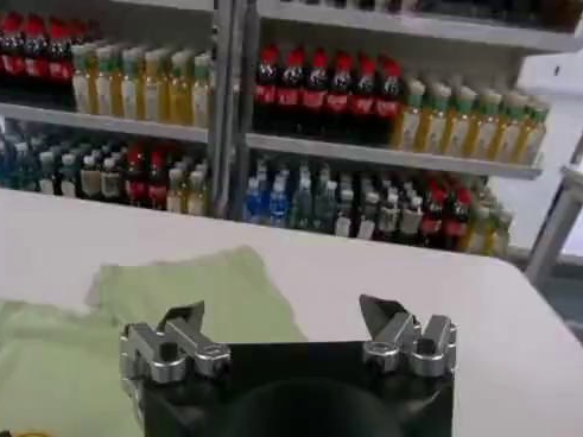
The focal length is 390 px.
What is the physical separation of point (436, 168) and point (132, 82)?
936 millimetres

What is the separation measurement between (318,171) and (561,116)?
104.5 cm

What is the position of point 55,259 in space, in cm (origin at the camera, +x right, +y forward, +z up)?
(-24.5, 39.4, -4.2)

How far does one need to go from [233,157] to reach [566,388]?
97.7 cm

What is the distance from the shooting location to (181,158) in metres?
1.366

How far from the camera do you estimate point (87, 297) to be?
35.1cm

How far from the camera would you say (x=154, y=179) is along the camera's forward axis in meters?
1.253

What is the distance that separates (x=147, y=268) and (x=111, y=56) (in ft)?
3.242

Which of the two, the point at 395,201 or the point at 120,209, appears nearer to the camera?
the point at 120,209

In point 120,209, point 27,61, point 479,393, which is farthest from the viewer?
point 27,61

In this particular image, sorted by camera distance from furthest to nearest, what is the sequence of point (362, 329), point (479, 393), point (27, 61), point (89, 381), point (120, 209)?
point (27, 61) > point (120, 209) > point (362, 329) > point (479, 393) > point (89, 381)

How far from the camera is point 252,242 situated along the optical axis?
1.577 ft

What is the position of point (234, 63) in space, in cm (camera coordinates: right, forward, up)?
(-15.0, 103.1, 40.5)

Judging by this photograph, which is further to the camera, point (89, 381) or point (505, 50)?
point (505, 50)

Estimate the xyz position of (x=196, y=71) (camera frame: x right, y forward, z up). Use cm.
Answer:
(-27.8, 114.2, 42.7)

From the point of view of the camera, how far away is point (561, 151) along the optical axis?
1.668 m

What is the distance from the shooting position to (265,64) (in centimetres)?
112.3

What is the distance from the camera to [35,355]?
0.932 ft

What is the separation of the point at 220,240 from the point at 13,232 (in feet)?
0.764

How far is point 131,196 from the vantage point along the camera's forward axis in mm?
1272

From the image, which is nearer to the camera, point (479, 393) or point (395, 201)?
point (479, 393)

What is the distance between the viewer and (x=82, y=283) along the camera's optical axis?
0.367m

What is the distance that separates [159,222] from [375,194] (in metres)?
0.900
